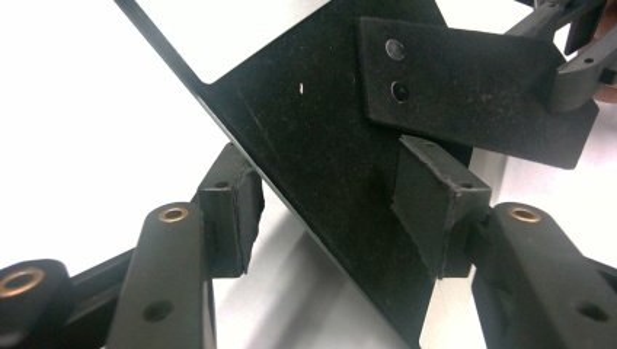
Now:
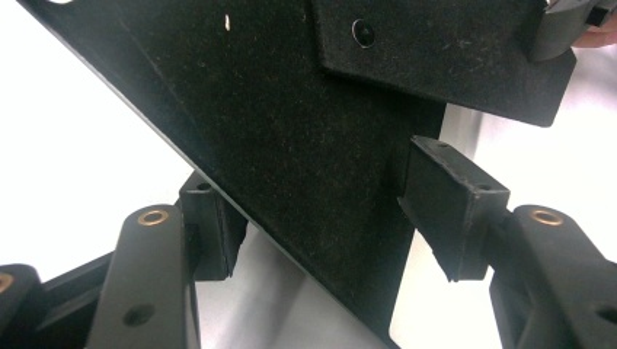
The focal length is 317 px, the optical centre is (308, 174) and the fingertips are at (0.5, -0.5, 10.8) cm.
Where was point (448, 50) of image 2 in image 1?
[472, 103]
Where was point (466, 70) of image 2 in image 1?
[488, 119]
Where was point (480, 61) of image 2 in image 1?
[502, 112]
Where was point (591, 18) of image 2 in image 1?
[603, 77]
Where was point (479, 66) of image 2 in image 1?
[500, 115]
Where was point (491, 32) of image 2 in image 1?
[511, 87]
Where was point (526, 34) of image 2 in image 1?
[544, 88]
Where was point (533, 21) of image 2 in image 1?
[550, 77]
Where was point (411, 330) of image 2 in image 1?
out of view
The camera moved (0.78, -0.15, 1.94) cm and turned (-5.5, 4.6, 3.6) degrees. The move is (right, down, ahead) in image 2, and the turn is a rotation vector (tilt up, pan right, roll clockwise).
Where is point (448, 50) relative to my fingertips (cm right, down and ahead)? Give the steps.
Match in image 1: (472, 103)
Lens distortion: small
Without the rotation = (472, 103) rotated by (5.5, -4.6, -3.6) degrees = (439, 64)
Disparity in y = 64 − 50 = 14 px
Pixels from centre = 64 − 174 = -110 px
Depth = (focal length × move down − pixels from centre × move ahead) ÷ disparity = (317 × (-0.15) − (-110) × 1.94) ÷ 14 = (-47.55 − (-213.4)) ÷ 14 = 165.85 ÷ 14 = 11.8 cm
Right of the camera = (x − centre x) × depth ÷ focal length = (448 − 308) × 11.8 ÷ 317 = 5.2 cm
Down from the camera = (y − centre y) × depth ÷ focal length = (50 − 174) × 11.8 ÷ 317 = -4.6 cm
From the fingertips = (right, down, depth) − fingertips = (5.2, -4.6, 11.8) − (0.5, -0.5, 10.8) = (4.7, -4.1, 1.0) cm
Between the fingers? no
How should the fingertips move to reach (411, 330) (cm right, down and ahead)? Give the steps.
Match in image 1: out of view, so can't triangulate
Estimated depth ≈ 11.4 cm
Right of the camera = (x − centre x) × depth ÷ focal length = (411 − 308) × 11.4 ÷ 317 = 3.7 cm
Down from the camera = (y − centre y) × depth ÷ focal length = (330 − 174) × 11.4 ÷ 317 = 5.6 cm
From the fingertips = (right, down, depth) − fingertips = (3.7, 5.6, 11.4) − (0.5, -0.5, 10.8) = (3.2, 6.1, 0.6) cm
Between the fingers? no
